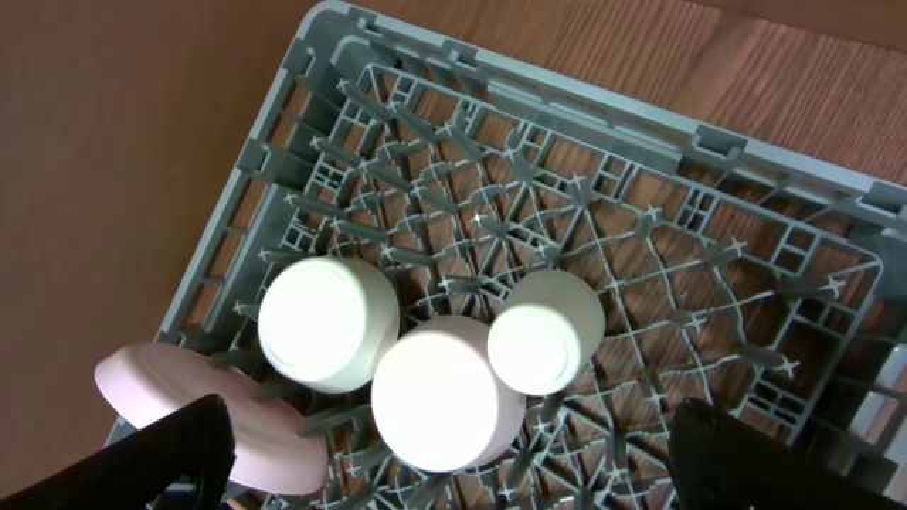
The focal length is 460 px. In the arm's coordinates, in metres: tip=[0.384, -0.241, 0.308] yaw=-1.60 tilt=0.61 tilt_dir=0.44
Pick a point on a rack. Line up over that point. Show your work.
Rack: at (680, 284)
Where the gripper would land: (545, 345)
Offset right in the picture ≈ 0.094 m
Offset up in the picture ≈ 0.041 m
Picture right, in the arm's axes = (cos(yaw), sin(yaw)) = (cos(-1.60), sin(-1.60)) = (-0.029, -1.000)
Picture up, in the arm's axes = (-sin(yaw), cos(yaw)) = (1.000, -0.029)
Move = offset right * picture right + offset up * picture up = 0.094 * (-0.029, -1.000) + 0.041 * (1.000, -0.029) = (0.038, -0.095) m
New position = tip + move = (0.384, -0.241) + (0.038, -0.095) = (0.422, -0.336) m
Distance to move = sqrt(0.038^2 + (-0.095)^2) = 0.102 m
Lined up already (within 0.02 m)? 0.102 >= 0.02, so no
